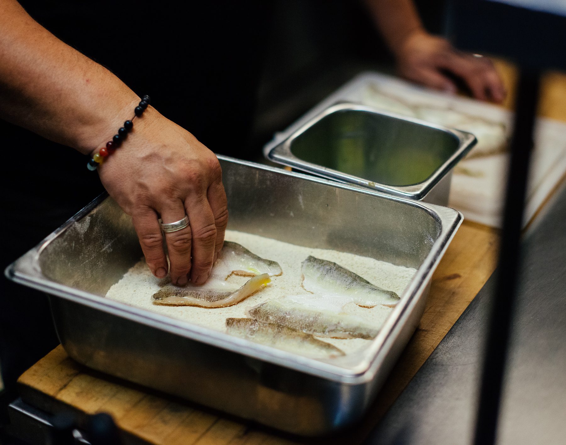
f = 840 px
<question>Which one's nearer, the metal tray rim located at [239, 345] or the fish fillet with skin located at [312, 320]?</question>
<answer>The closer one is the metal tray rim.</answer>
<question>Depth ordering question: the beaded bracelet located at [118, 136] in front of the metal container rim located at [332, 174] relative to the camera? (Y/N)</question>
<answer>Y</answer>
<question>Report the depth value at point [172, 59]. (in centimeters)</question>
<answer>That's 80.0 cm.</answer>
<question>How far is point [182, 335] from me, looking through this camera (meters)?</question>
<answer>I'd say 0.557 m.</answer>
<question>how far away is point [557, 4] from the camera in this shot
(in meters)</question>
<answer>0.357 m, roughly.</answer>
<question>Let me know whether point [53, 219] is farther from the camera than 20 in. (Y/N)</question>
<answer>Y</answer>
